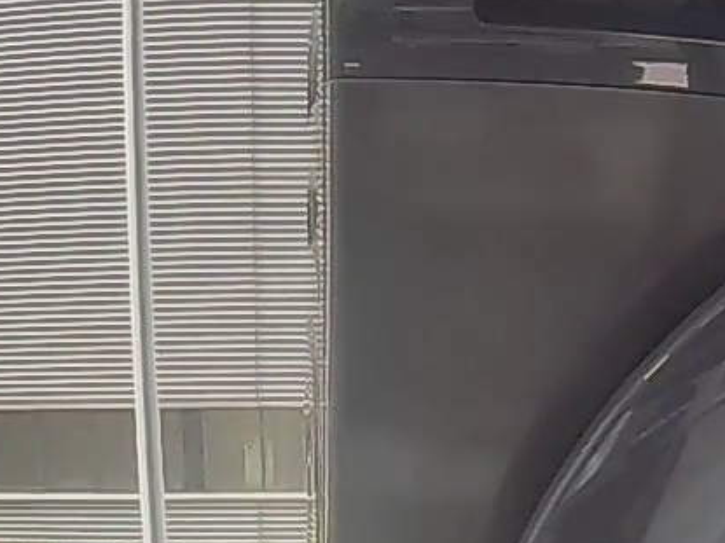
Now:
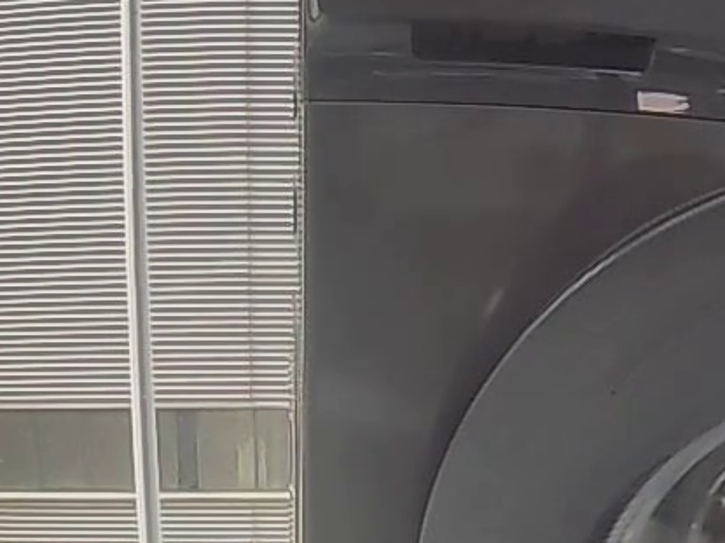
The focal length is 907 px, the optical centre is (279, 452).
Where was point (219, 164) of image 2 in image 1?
[225, 160]
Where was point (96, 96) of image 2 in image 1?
[97, 92]
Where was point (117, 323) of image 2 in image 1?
[120, 323]
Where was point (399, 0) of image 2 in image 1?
out of view
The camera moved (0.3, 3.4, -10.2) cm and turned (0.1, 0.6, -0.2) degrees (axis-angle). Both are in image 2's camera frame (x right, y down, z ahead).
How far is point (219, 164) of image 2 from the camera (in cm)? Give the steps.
In image 1: (225, 160)
Lens distortion: too large to triangulate
Estimated depth ≈ 105.8 cm
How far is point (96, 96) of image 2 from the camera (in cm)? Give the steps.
In image 1: (97, 92)
Lens distortion: too large to triangulate
Estimated depth ≈ 103.3 cm
